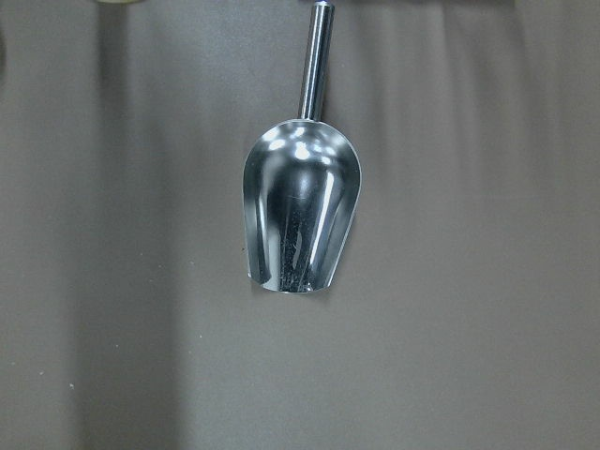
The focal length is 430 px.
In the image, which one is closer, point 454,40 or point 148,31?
point 148,31

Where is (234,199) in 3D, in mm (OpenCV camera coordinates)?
(-59, -22, 384)

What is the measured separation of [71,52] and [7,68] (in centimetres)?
5.6

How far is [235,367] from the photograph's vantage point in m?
0.376

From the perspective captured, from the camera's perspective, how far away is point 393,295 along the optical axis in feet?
1.287

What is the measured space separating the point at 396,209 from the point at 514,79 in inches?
6.76

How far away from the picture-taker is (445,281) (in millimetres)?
397

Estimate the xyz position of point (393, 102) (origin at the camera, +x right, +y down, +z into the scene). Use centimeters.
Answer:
(8.5, -11.2, 40.1)

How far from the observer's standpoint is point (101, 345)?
367 mm

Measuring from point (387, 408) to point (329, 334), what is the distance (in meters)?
0.084

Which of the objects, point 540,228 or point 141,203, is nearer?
point 141,203

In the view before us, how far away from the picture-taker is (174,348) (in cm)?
37.2

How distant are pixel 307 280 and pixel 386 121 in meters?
0.164

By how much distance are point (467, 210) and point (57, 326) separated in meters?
0.375

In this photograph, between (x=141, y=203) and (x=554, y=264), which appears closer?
(x=141, y=203)

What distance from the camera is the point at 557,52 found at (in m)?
0.419

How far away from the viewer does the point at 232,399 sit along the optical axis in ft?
1.229

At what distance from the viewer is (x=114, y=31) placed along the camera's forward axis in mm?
381

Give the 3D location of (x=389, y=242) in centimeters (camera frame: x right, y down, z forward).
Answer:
(8.0, 1.7, 39.5)

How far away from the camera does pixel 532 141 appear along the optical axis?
41.2 centimetres

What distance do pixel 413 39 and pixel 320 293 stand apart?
0.827 ft
